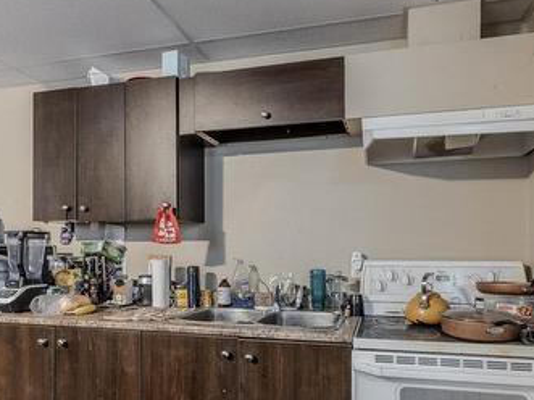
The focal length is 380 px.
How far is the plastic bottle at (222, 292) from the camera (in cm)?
203.3
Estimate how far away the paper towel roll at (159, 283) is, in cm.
200.4
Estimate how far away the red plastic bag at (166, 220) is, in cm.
189.6
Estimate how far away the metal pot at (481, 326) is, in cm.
134.0
